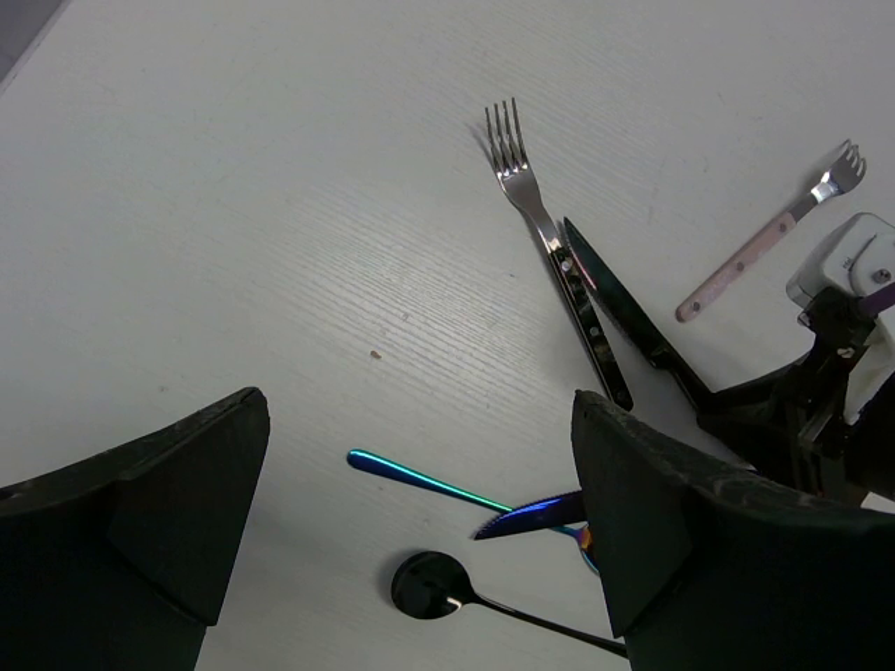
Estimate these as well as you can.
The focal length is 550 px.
Is the separation between the black-bowled spoon and the tool tip below 10 centimeters?
A) Yes B) No
B
sideways move needed to align with the dark-handled fork at (511,164)?
A) left: 5.2 centimeters B) right: 5.2 centimeters
B
Say the depth of the dark-handled fork at (511,164).
A) 35.9 centimeters B) 6.0 centimeters C) 10.9 centimeters D) 19.8 centimeters
A
